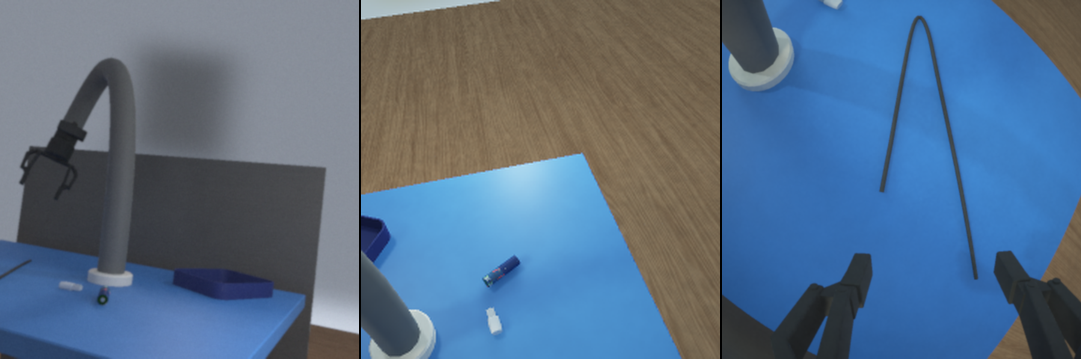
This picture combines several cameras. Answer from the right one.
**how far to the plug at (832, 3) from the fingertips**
357 mm.

